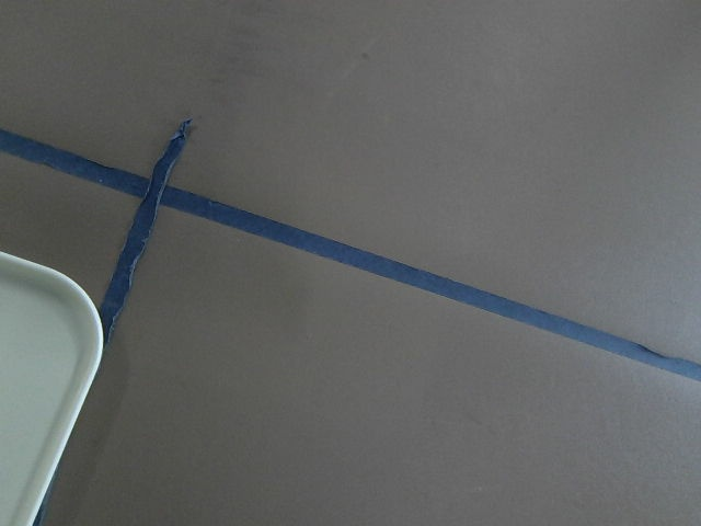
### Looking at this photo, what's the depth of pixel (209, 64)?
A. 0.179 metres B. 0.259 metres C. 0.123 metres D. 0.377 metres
B. 0.259 metres

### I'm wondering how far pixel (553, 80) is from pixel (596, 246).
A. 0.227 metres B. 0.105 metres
B. 0.105 metres

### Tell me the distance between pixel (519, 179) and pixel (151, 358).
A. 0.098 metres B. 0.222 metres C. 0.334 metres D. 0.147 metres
B. 0.222 metres

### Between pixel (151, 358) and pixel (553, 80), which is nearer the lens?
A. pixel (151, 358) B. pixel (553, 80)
A. pixel (151, 358)

